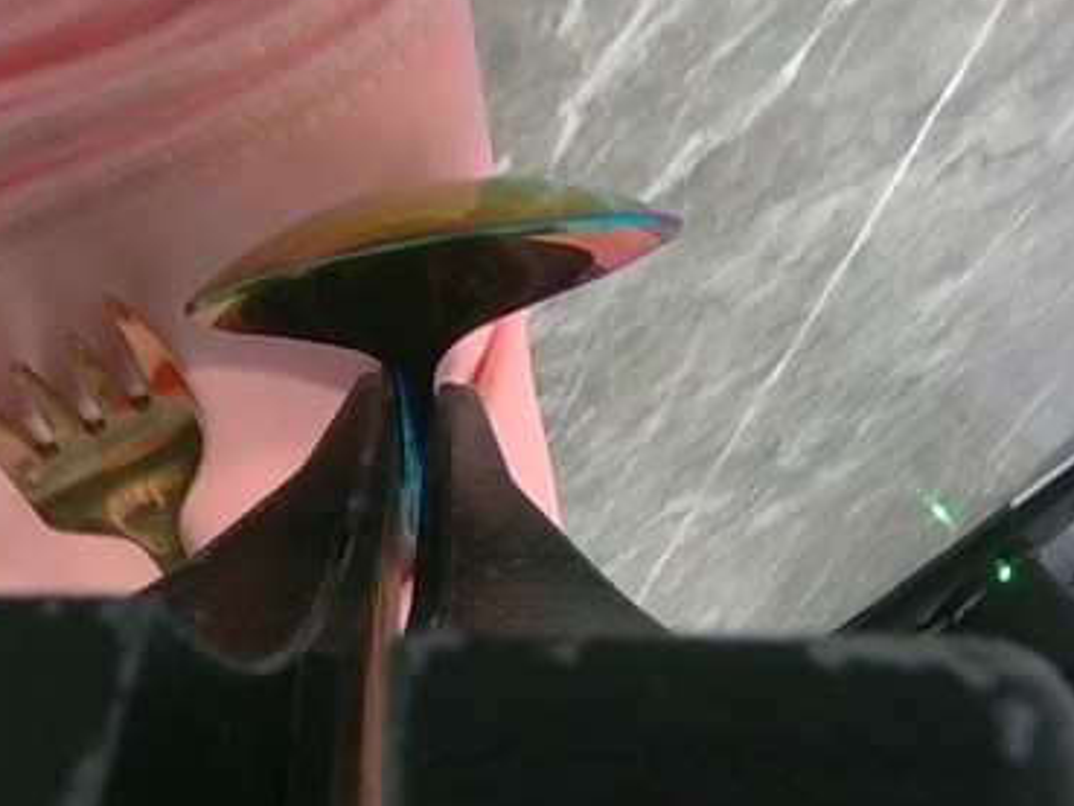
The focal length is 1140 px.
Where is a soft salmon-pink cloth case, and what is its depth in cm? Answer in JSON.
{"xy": [179, 45], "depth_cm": 10.2}
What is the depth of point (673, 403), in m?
0.26
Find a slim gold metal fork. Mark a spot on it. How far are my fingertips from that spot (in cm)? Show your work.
Where the fingertips would meet: pixel (425, 399), depth: about 14.9 cm
Slim gold metal fork: pixel (109, 472), depth: about 13.6 cm
Forward = object depth - fingertip depth = 13.6 - 14.9 = -1.3 cm
Right of the fingertips: about -3.7 cm
Down from the fingertips: about 0.7 cm
Total distance = sqrt(forward^2 + right^2 + down^2) = sqrt((-1.3)^2 + (-3.7)^2 + 0.7^2) = 4.0 cm
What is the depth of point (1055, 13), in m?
0.24
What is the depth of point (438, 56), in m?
0.12
